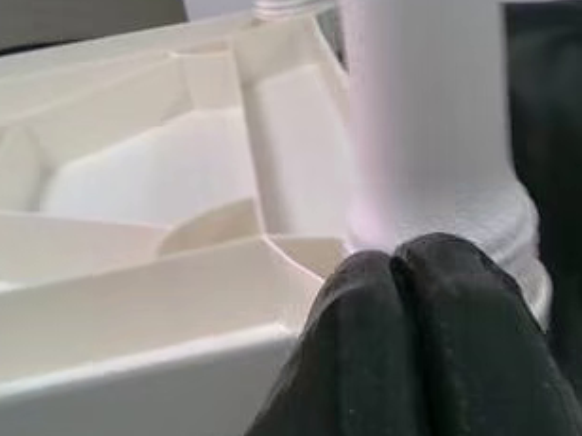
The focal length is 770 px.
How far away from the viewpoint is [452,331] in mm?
66

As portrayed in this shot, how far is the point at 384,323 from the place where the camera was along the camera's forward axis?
69 millimetres

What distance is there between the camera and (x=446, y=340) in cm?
6.5

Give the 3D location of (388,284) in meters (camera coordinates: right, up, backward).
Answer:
(0.010, -0.007, -0.076)

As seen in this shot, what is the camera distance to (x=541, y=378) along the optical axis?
0.201 feet

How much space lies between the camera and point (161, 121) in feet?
1.159

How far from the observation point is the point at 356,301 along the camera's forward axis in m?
0.072

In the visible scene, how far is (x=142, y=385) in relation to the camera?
0.184 meters

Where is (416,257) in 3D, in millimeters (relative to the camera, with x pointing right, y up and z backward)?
(14, -4, -83)

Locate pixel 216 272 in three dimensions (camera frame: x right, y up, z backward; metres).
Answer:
(-0.017, -0.013, -0.181)

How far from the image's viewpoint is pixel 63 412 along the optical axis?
18.6 cm

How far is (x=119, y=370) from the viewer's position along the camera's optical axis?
0.599 feet
